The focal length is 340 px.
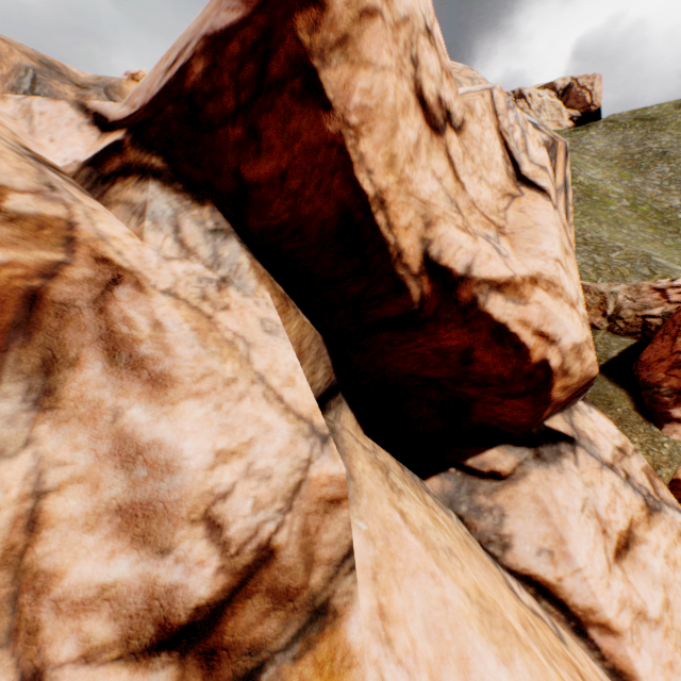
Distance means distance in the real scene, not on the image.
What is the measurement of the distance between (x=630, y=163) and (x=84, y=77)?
65423 mm

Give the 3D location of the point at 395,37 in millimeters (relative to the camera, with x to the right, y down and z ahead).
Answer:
(737, -4070, 4578)

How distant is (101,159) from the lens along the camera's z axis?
4.81 m

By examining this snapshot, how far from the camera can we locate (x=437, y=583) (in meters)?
4.42

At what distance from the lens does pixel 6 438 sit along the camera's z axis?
9.19 ft

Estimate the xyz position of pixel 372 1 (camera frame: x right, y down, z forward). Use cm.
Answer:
(40, -414, 416)

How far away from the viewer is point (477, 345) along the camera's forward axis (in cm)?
572

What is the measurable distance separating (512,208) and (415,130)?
3.38 meters

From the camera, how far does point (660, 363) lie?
14.9 meters

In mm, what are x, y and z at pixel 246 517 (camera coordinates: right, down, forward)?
(-907, 1707, 3281)

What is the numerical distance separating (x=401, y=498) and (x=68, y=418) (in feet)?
14.9

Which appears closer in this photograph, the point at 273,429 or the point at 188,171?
the point at 273,429

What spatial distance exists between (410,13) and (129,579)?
24.7ft

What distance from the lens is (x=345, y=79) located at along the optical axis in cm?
428

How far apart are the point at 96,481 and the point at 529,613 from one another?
6420 mm

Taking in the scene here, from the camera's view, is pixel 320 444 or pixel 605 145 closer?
pixel 320 444

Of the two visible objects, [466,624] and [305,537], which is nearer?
[305,537]

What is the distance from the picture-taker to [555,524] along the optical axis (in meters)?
6.33

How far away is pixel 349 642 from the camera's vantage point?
10.4ft

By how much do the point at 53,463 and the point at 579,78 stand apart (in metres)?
106

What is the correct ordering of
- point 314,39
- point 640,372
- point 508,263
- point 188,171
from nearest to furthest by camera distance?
1. point 314,39
2. point 188,171
3. point 508,263
4. point 640,372

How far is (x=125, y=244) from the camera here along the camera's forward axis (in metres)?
4.05

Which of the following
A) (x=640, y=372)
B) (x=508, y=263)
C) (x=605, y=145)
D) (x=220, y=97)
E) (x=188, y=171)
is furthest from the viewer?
(x=605, y=145)
